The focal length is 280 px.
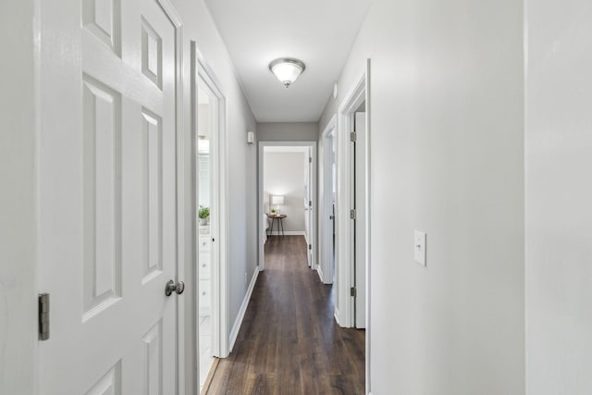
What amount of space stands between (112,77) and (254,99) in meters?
2.91

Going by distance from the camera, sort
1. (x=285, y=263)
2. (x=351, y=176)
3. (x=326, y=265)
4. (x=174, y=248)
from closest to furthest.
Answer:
(x=174, y=248)
(x=351, y=176)
(x=326, y=265)
(x=285, y=263)

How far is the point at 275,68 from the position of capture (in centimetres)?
257

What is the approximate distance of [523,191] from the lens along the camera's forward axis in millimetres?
596

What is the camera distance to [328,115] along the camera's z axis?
3535 mm

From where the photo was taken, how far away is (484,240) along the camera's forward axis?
28.6 inches

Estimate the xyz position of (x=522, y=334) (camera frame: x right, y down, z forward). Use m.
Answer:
(0.49, 0.29, 0.60)

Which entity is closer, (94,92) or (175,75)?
(94,92)

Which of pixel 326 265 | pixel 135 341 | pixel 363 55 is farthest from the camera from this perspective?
pixel 326 265

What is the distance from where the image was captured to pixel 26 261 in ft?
1.70

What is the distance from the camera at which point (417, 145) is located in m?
1.11

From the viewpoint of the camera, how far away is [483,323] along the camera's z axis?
2.40 ft

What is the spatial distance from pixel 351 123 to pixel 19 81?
2.48m

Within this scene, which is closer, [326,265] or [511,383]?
[511,383]

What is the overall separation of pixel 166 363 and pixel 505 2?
1.59 m

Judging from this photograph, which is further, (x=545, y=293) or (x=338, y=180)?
(x=338, y=180)

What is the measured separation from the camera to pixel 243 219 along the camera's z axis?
10.6 feet

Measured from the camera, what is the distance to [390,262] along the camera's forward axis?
4.62ft

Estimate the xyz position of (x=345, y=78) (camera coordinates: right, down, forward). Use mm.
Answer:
(441, -1064, 2516)

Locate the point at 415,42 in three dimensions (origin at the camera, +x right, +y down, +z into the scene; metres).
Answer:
(0.48, -0.62, 1.12)

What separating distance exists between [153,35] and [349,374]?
2322 millimetres

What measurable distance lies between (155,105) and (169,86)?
186 millimetres

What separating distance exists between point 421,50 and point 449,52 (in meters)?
0.22
